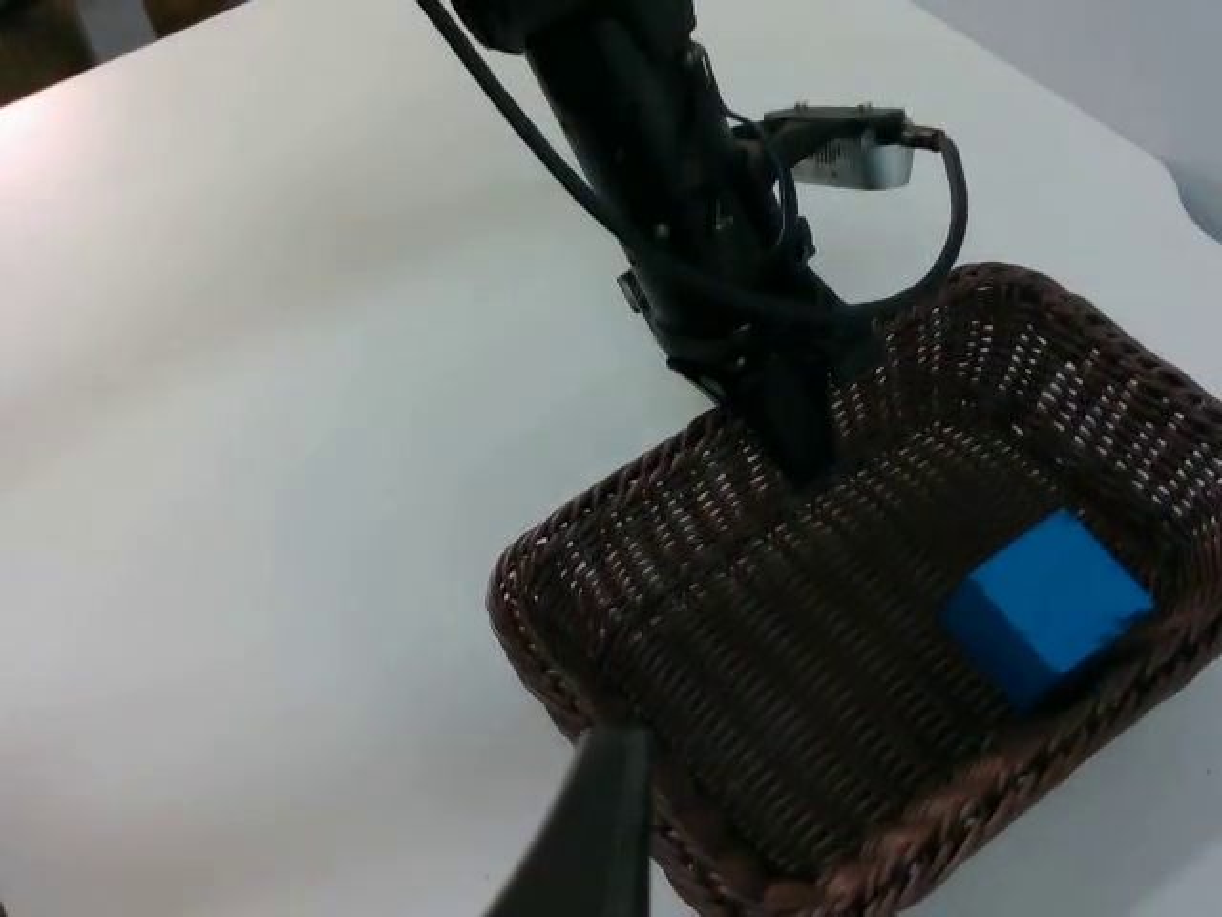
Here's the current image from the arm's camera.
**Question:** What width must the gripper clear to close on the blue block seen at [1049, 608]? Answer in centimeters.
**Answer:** Looks like 6.7 centimeters.

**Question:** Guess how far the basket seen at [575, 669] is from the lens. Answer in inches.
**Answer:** Maybe 17.5 inches.

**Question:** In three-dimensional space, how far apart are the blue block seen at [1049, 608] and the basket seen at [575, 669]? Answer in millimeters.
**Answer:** It comes to 182 millimeters.

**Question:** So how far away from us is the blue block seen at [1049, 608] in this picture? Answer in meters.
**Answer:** The blue block seen at [1049, 608] sits about 0.446 meters away.

